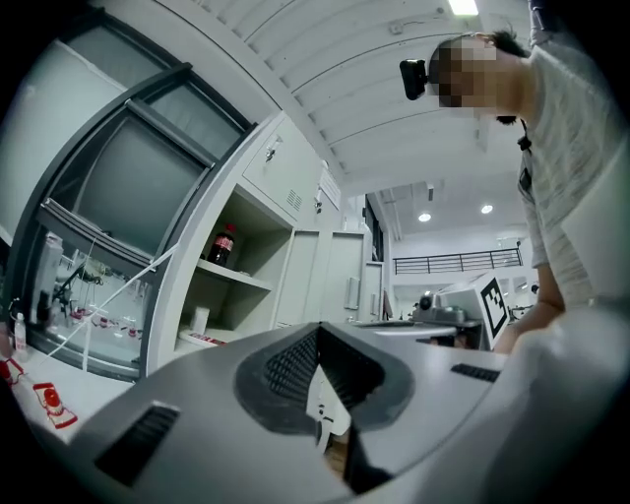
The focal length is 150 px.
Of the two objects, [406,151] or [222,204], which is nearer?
[222,204]

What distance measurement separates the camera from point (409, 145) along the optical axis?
1.30 meters

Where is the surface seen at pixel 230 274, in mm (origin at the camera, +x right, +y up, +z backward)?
(-233, -62, -372)

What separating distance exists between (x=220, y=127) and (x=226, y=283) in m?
1.41

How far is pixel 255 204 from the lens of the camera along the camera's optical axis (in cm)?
41.6

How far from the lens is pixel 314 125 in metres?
1.36

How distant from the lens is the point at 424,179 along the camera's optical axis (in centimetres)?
142.8

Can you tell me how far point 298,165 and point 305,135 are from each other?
3.786 ft

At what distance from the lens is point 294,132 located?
0.56 metres

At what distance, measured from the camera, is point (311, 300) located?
41.0cm

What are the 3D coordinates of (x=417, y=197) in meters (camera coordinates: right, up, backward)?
(3.310, 1.771, -4.110)

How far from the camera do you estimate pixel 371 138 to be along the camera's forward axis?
4.550 ft

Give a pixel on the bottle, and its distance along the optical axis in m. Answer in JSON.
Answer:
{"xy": [222, 245], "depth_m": 0.421}

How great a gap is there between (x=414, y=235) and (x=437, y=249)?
45.84 inches

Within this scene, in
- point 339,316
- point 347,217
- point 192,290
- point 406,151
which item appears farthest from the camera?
point 406,151

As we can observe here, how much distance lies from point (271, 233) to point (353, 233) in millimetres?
360

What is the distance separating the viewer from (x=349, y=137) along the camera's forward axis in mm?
1444

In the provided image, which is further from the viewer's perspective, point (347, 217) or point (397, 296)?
point (397, 296)
